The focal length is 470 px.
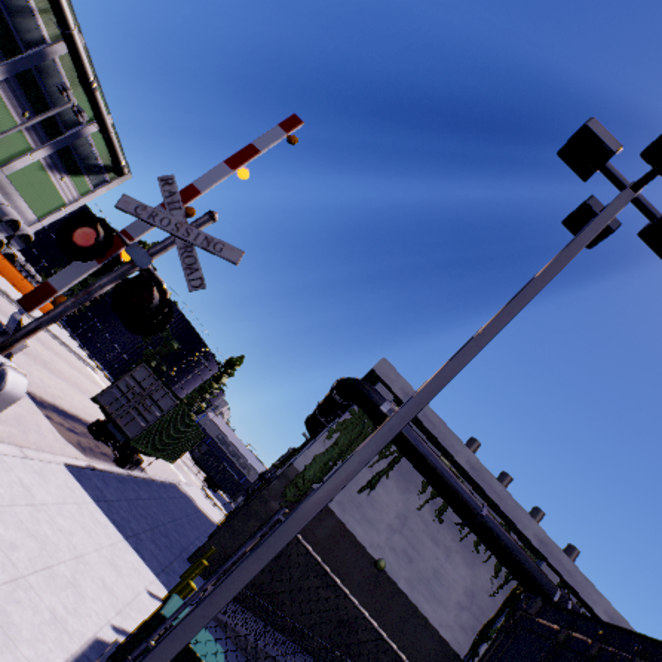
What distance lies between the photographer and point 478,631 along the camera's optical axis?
18.1m

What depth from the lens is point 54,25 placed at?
34907 mm

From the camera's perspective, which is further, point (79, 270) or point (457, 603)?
point (457, 603)

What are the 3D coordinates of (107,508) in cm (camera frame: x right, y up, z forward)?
(-599, -484, 1310)

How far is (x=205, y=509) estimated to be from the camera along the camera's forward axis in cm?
3733

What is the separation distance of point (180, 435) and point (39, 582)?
17.0 m

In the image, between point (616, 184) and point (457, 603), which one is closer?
point (616, 184)

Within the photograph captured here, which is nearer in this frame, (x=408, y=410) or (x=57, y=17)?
(x=408, y=410)

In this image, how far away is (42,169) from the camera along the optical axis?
143ft

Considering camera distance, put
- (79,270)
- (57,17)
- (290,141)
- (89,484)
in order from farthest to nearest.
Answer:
(57,17) → (89,484) → (290,141) → (79,270)

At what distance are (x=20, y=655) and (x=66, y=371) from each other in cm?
2738

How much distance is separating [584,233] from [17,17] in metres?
40.6

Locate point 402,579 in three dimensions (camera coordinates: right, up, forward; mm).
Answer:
(2904, -9832, 18303)

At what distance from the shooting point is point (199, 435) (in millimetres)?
27469

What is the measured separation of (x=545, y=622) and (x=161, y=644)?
331 centimetres

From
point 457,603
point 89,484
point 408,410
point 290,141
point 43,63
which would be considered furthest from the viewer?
point 43,63

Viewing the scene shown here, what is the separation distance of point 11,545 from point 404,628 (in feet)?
50.6

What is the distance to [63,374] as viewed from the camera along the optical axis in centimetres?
2763

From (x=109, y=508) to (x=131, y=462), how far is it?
313 inches

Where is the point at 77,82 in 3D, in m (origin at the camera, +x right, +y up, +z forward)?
(-19.88, 19.62, 39.48)

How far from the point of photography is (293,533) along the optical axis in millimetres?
4643

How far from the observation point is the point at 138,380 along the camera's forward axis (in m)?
18.8

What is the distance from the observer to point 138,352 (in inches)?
2537
